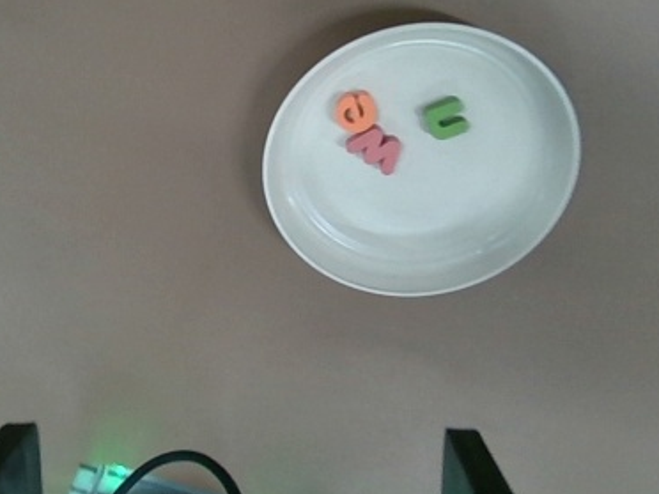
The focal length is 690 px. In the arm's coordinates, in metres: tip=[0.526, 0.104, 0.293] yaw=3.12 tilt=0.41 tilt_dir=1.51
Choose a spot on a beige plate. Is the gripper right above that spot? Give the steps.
Beige plate: pixel (433, 220)
Spot straight below the gripper: (277, 48)
Gap right in the picture ≈ 0.106 m
Gap up in the picture ≈ -0.123 m
Picture right, in the arm's axes = (cos(yaw), sin(yaw)) = (cos(3.12), sin(3.12)) = (-1.000, 0.022)
Picture up, in the arm's axes = (-sin(yaw), cos(yaw)) = (-0.022, -1.000)
Move = gap right × picture right + gap up × picture up = 0.106 × (-1.000, 0.022) + (-0.123) × (-0.022, -1.000) = (-0.103, 0.125) m
Goal = tip + move = (0.526, 0.104) + (-0.103, 0.125) = (0.423, 0.229) m
Length of the move = √((-0.103)² + 0.125²) = 0.162 m
Lined up (within 0.02 m)? 0.162 ≥ 0.02, so no
